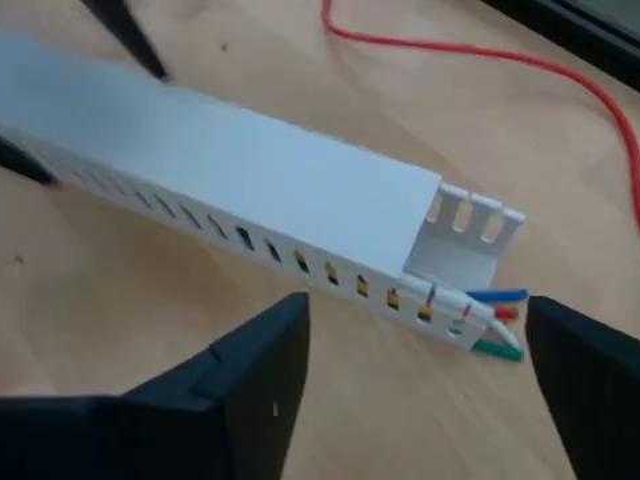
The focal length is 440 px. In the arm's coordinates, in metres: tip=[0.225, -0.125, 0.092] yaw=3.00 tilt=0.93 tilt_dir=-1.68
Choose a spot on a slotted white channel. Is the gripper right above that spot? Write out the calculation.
Slotted white channel: at (296, 199)
Where the gripper would land: (408, 393)
Error right in the image: about -0.041 m
Error up in the image: about 0.060 m
Image right, in the arm's axes = (cos(yaw), sin(yaw)) = (cos(3.00), sin(3.00)) = (-0.990, 0.141)
Image up, in the arm's axes = (-sin(yaw), cos(yaw)) = (-0.141, -0.990)
Move = error right * image right + error up * image up = -0.041 * (-0.990, 0.141) + 0.060 * (-0.141, -0.990) = (0.032, -0.065) m
Target = tip + move = (0.225, -0.125) + (0.032, -0.065) = (0.257, -0.190) m
Distance to move = sqrt(0.032^2 + (-0.065)^2) = 0.072 m
Lined up (within 0.02 m)? 0.072 >= 0.02, so no
